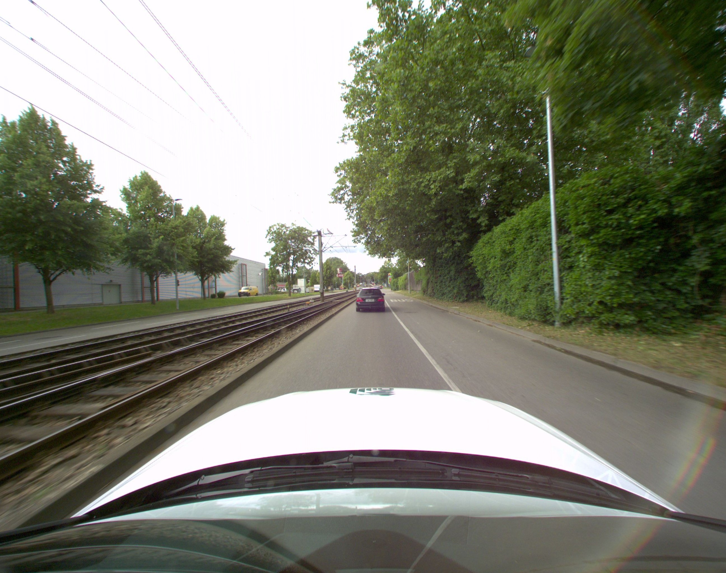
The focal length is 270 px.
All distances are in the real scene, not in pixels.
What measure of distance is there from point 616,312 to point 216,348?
10090 mm

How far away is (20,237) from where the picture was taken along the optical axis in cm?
1661

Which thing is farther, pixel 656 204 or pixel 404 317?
pixel 404 317

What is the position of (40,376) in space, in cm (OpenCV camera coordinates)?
(-587, 162, 487)

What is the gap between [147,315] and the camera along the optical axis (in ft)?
75.1

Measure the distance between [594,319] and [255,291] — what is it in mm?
53798

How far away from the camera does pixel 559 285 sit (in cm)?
791

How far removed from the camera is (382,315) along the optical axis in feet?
48.4

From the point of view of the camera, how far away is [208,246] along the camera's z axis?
3471 centimetres

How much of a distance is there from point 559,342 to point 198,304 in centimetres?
3597

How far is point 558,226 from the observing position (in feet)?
27.2

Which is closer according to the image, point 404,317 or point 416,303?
point 404,317

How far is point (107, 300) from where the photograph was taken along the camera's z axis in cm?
3042

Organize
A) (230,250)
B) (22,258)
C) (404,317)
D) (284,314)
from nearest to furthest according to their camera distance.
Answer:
(404,317)
(284,314)
(22,258)
(230,250)

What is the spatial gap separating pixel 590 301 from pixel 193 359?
31.6ft

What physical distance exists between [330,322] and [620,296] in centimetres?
938

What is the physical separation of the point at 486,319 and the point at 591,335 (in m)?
4.34

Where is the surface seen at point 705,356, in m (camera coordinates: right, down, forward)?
(5.58, 1.16, 4.49)

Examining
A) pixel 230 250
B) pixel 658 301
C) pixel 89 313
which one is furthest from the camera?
pixel 230 250

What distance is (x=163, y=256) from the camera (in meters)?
26.3

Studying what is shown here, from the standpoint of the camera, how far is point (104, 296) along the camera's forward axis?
30.1 m

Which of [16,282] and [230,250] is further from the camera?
[230,250]

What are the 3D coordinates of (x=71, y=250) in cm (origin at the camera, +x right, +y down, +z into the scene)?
(-2091, -239, 1913)
